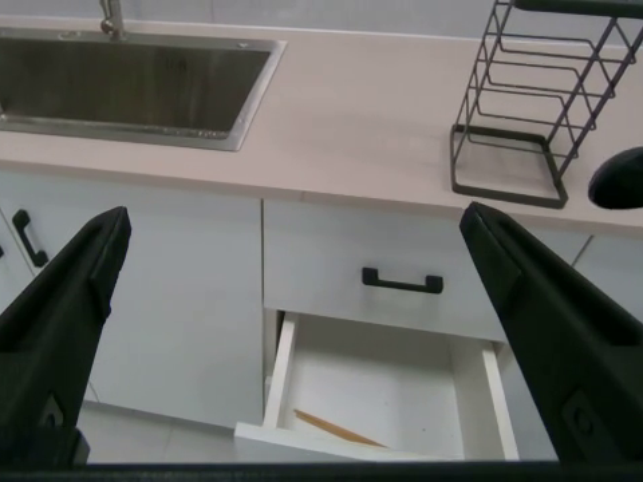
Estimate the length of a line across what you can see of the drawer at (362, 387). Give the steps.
Actual span ≈ 31.9 cm
Endpoints: (271, 387), (501, 387)
Apparent span = 501 − 271 = 230 px
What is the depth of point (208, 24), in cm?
95.0
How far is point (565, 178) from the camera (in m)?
0.509
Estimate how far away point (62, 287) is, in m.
0.096
